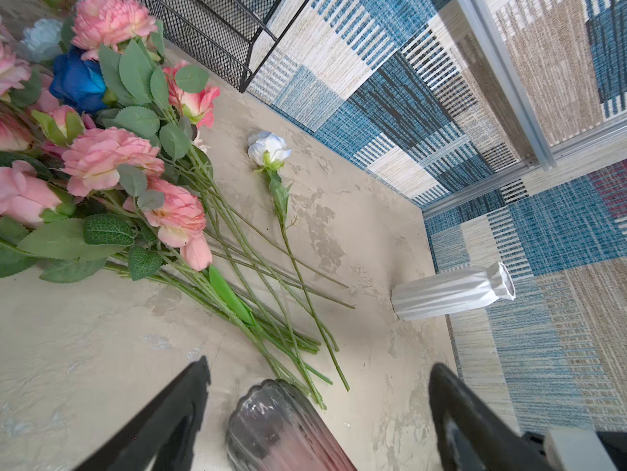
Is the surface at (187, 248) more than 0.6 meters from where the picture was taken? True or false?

false

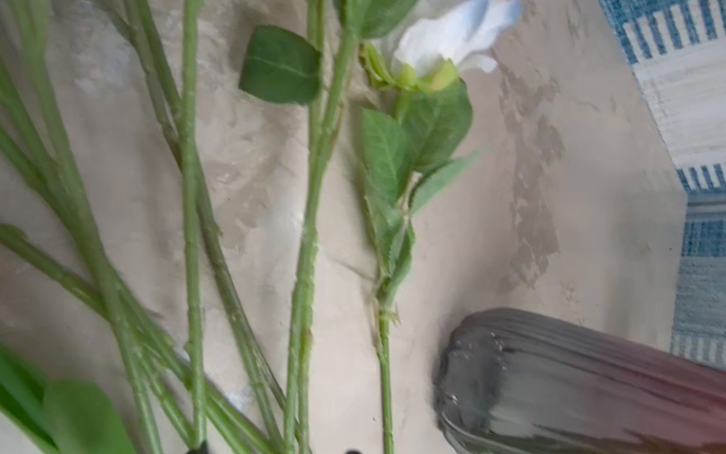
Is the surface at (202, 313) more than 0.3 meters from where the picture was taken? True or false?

false

